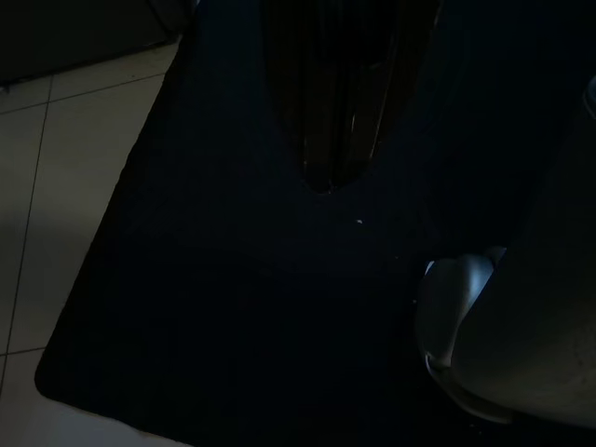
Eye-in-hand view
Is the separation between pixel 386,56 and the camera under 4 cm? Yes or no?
no
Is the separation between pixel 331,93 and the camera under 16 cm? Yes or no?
yes
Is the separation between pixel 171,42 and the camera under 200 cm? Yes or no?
yes
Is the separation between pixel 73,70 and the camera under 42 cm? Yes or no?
no
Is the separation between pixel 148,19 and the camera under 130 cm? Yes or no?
yes
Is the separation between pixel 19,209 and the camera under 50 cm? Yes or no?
no
